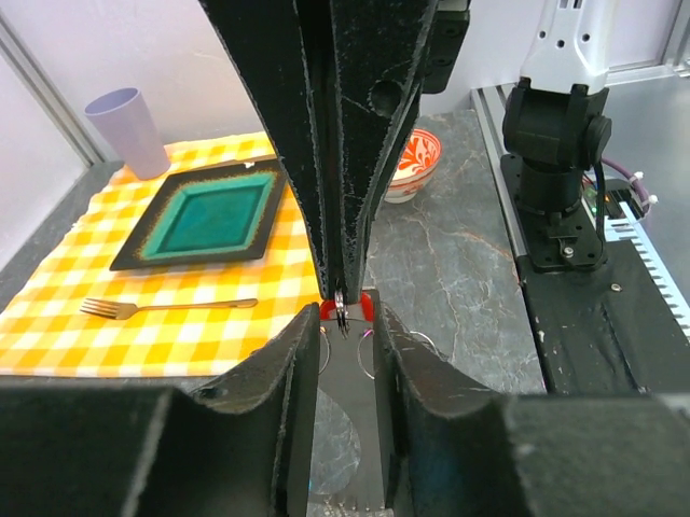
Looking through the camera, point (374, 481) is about 318mm away.
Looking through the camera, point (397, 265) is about 465mm away.
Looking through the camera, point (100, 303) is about 506mm away.
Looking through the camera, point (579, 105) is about 352mm away.
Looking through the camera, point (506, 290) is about 415mm away.
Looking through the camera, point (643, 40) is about 629mm away.
